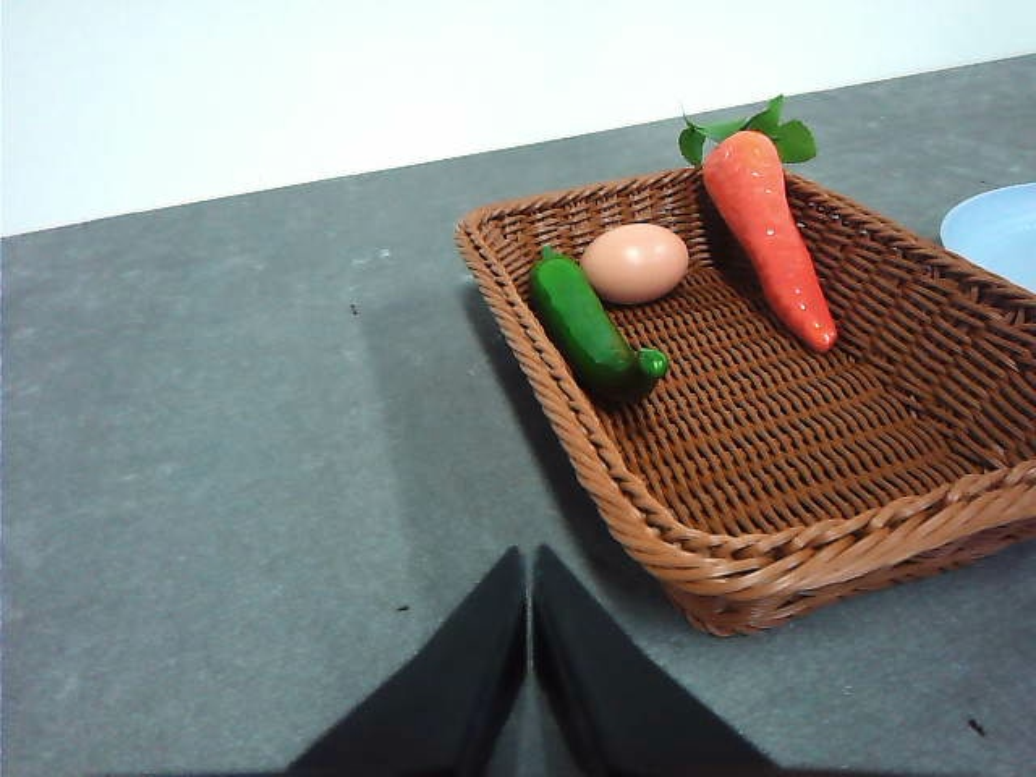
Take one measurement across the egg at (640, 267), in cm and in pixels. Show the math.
True size ≈ 4.5 cm
Edges: (615, 227), (659, 297)
Apparent size = sqrt((659 - 615)^2 + (297 - 227)^2) = 83 px
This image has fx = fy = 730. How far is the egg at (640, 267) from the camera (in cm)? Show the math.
Distance = focal length * true size / apparent size = 730 * 4.5 / 83 = 39.6 cm
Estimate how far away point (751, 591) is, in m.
0.19
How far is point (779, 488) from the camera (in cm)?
28.6
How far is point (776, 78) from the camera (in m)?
0.79
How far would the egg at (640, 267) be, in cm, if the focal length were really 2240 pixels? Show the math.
Distance = focal length * true size / apparent size = 2240 * 4.5 / 83 = 121.4 cm
